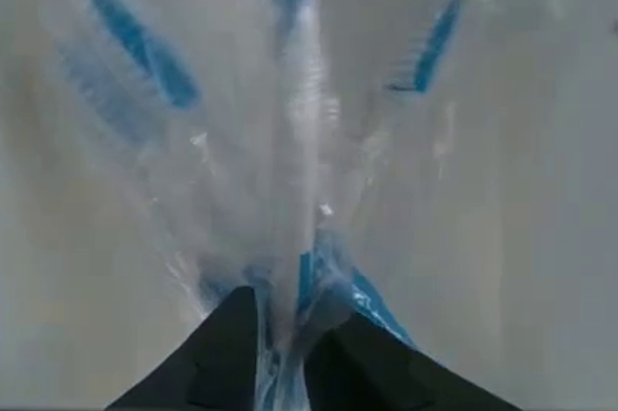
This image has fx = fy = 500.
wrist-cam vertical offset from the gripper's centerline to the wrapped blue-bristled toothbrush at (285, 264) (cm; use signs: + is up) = 0.5
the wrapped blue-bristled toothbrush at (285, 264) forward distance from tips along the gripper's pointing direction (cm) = 0.8
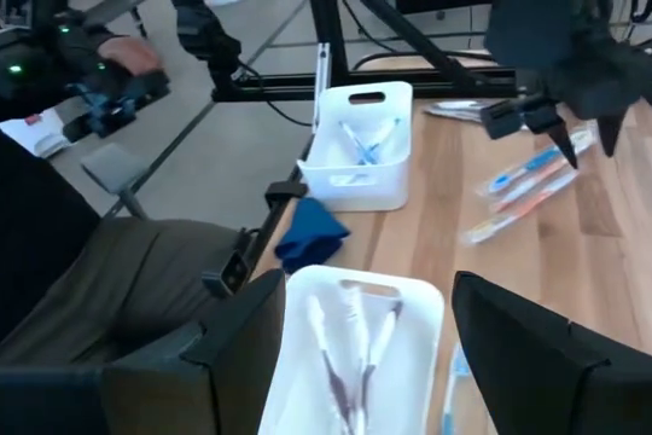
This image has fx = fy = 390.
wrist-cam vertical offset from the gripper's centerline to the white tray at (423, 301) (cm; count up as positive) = -12.8
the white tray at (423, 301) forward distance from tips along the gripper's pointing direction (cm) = 19.3
